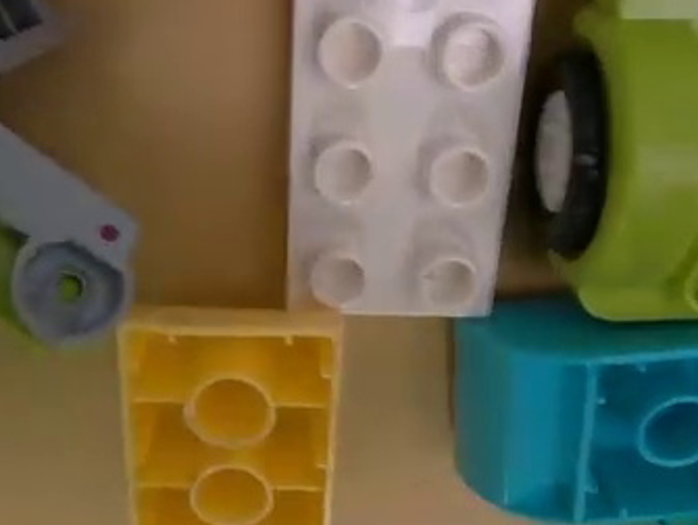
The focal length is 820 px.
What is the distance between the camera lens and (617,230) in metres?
0.105

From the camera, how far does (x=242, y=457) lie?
0.417 feet

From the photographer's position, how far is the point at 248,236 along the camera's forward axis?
0.436 ft

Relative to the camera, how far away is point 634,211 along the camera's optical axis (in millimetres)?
104

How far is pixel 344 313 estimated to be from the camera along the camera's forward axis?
0.128 m

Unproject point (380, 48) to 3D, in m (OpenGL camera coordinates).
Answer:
(0.004, 0.028, -0.111)

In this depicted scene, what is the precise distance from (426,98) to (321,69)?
0.59 inches

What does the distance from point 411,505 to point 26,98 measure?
0.333 ft

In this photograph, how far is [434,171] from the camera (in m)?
0.118

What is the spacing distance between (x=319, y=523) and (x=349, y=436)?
0.076ft

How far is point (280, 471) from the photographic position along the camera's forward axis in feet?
0.420

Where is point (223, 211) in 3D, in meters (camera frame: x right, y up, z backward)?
(-0.020, 0.008, -0.131)

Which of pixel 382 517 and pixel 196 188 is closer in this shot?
pixel 196 188

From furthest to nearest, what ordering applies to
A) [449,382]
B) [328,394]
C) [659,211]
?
1. [449,382]
2. [328,394]
3. [659,211]

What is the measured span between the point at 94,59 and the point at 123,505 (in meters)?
0.085

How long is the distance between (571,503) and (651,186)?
0.184ft

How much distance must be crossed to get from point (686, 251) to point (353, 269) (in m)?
0.047

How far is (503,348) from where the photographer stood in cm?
12.5

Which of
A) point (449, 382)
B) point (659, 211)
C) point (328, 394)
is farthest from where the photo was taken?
point (449, 382)

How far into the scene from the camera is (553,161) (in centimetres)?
11.5

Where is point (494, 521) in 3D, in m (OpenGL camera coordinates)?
(0.029, -0.052, -0.162)
